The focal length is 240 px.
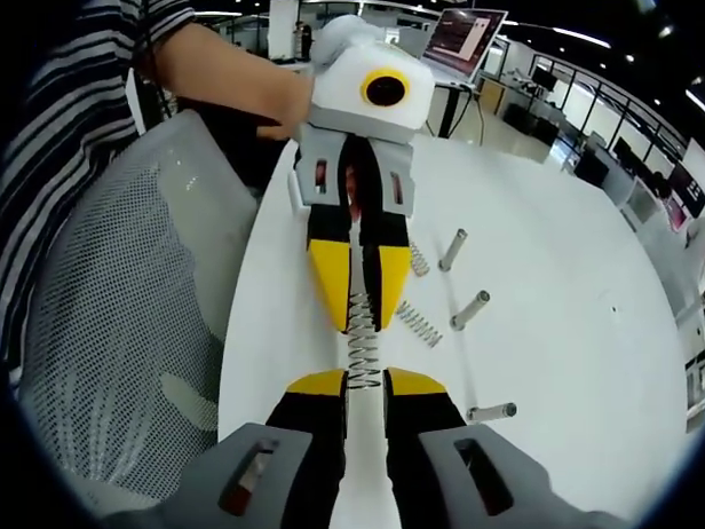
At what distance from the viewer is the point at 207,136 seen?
224 mm

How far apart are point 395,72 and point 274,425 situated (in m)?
0.169

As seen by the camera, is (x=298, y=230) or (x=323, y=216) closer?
(x=323, y=216)

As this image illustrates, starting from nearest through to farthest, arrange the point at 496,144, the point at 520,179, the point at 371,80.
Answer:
the point at 371,80
the point at 520,179
the point at 496,144

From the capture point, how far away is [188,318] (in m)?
0.195

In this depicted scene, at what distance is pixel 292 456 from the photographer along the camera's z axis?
4.5cm

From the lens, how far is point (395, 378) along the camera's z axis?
95mm

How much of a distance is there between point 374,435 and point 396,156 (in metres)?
0.212

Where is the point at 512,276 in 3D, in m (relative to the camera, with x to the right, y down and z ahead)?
(0.204, 0.015, 0.262)

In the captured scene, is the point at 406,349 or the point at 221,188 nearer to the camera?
the point at 406,349

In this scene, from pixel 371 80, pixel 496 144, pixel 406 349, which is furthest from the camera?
pixel 496 144

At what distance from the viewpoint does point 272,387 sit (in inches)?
6.98

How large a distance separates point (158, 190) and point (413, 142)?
48.1 cm

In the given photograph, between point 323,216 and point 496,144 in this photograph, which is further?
point 496,144

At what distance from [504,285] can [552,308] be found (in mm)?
86

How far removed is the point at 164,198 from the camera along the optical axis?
7.03 inches

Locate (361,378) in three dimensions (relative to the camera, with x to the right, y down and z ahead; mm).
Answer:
(4, 60, 118)

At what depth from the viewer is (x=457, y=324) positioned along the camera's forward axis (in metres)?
0.215

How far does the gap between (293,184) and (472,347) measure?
8.28 inches

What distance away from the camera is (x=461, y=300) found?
0.239 m

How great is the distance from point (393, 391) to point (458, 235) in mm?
182

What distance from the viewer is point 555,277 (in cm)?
26.6

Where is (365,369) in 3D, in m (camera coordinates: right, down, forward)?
(0.007, 0.056, 0.121)
